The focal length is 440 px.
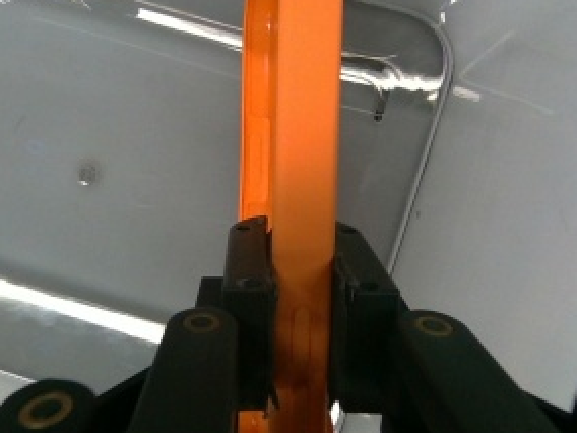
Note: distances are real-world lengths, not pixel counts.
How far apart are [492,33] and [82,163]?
146 mm

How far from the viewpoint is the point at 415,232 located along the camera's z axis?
0.156 metres

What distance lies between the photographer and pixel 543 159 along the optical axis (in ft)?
0.507

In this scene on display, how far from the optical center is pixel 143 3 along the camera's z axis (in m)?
0.147

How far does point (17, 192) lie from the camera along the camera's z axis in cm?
15.2

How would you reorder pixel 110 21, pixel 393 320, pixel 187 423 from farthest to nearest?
pixel 110 21 → pixel 393 320 → pixel 187 423

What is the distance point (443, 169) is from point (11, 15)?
160 millimetres

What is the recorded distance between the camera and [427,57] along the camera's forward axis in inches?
5.93

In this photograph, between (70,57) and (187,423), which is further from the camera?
(70,57)

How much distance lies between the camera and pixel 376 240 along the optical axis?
0.155 metres

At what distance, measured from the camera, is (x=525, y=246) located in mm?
157

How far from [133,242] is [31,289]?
44 mm

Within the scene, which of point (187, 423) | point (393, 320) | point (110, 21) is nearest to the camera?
point (187, 423)

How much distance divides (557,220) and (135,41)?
0.512ft

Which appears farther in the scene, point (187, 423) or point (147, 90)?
point (147, 90)

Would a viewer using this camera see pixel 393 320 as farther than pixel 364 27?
No

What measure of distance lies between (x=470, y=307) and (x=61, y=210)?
14.9 cm

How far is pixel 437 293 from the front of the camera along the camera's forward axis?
0.158 m

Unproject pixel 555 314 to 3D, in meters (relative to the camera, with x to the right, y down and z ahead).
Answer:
(0.091, 0.034, 0.159)

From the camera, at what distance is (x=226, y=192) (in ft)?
0.502

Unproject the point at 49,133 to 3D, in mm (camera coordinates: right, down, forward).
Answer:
(-86, -30, 151)

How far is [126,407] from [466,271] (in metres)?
0.127

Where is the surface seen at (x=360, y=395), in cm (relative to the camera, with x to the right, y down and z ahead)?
(1.2, 3.0, 7.5)
